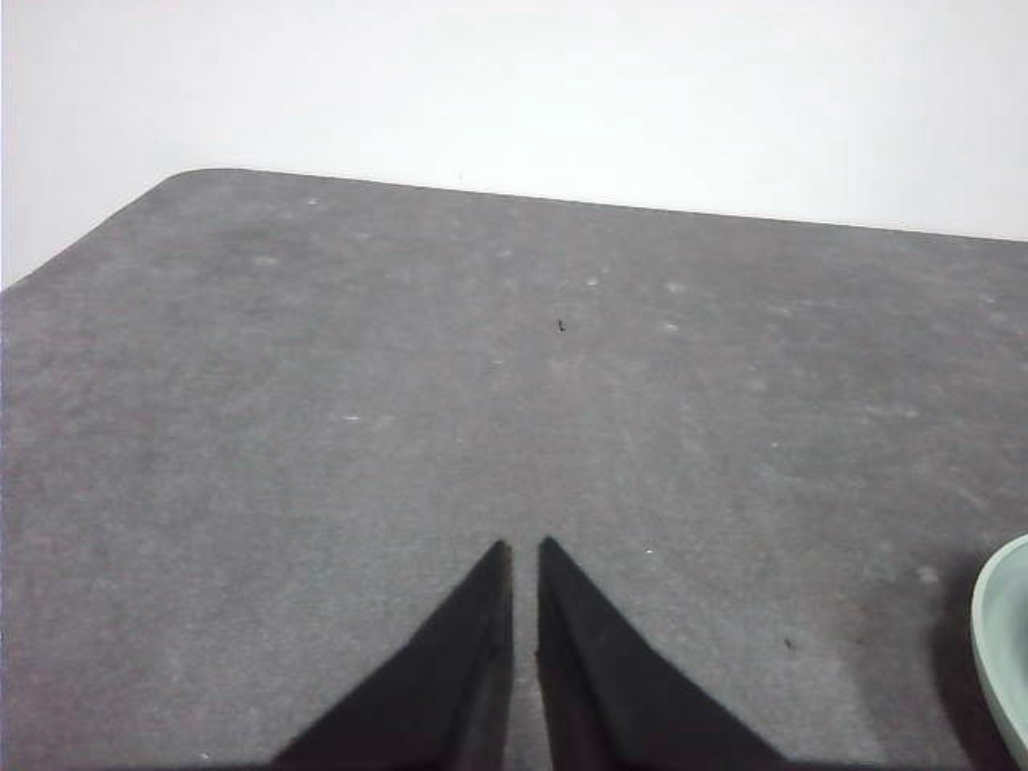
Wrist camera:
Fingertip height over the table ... 0.13 meters.
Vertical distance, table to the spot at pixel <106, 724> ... 0.00 meters.
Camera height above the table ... 0.21 meters.
